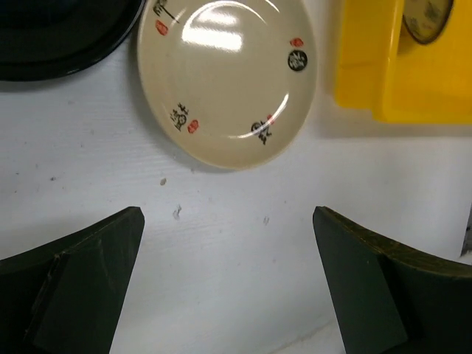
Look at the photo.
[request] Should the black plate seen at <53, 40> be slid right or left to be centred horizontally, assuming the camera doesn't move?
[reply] right
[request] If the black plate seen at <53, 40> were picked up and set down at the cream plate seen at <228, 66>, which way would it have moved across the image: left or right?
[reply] right
